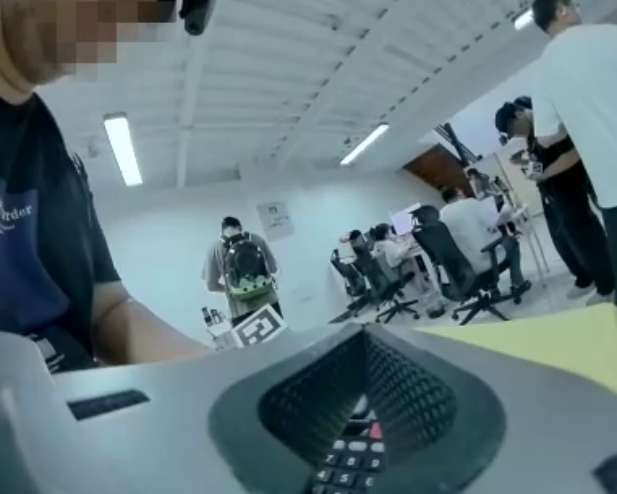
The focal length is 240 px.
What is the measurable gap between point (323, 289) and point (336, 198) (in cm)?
168.4

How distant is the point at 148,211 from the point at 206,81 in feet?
6.527

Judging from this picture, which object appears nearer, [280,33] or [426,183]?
[280,33]

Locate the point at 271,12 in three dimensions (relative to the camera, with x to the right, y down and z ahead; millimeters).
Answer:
(-385, -1767, 1411)

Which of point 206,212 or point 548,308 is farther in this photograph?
point 206,212

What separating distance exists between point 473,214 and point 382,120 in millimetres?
2824

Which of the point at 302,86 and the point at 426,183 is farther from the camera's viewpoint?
the point at 426,183

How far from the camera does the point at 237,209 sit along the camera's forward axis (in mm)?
3703

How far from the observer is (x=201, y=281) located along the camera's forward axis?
3.296m

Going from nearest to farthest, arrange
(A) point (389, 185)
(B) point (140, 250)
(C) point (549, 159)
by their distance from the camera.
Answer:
(C) point (549, 159)
(B) point (140, 250)
(A) point (389, 185)

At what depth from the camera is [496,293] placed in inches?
72.57

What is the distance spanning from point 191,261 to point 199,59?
8.111ft

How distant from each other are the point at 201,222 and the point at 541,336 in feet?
12.168

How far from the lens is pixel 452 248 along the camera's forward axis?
157.0cm

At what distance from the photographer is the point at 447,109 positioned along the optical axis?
10.588ft

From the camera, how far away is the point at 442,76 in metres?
2.615

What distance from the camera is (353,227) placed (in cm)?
450.0

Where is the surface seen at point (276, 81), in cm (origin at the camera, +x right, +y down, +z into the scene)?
(-40.6, -170.3, 225.5)

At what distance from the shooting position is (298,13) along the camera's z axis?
1.468 m

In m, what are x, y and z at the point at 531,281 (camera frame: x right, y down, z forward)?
(2.138, 0.418, 1.797)

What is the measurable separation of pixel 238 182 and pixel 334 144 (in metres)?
1.781

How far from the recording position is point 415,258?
297.9 cm

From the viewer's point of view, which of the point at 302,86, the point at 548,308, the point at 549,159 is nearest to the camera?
the point at 549,159
